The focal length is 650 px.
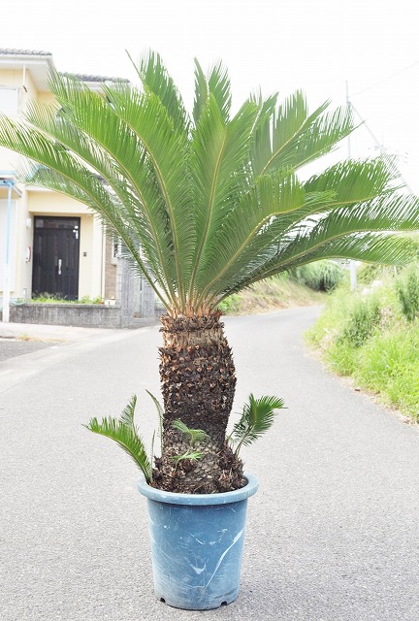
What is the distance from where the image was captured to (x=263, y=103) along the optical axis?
3943 millimetres

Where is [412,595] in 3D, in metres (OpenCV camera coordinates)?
(1.12, 1.57, 3.61)

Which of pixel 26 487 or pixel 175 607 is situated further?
pixel 26 487

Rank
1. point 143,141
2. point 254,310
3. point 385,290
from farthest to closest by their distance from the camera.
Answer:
1. point 254,310
2. point 385,290
3. point 143,141

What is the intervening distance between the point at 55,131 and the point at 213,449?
1.89 metres

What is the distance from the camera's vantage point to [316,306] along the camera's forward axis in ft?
120

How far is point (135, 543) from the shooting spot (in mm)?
4309

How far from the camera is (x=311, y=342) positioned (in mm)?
15219

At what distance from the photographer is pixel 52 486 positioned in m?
5.39

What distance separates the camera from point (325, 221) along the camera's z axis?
371cm

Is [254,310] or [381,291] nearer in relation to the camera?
[381,291]

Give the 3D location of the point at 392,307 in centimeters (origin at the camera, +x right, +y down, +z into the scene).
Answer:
(332, -6, 1188)

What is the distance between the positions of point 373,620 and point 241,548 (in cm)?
75

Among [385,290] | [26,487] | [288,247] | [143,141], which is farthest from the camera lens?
[385,290]

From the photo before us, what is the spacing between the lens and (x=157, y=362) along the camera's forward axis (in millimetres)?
12133

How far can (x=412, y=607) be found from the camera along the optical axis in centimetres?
345

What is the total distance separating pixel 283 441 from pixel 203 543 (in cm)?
380

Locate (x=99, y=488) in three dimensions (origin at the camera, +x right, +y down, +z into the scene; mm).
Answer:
(-902, 1458, 5359)

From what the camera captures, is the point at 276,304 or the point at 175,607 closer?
the point at 175,607

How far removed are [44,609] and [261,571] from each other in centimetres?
128

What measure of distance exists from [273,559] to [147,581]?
83cm

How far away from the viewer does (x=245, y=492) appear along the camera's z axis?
3.26m

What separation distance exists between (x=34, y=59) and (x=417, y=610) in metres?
19.3
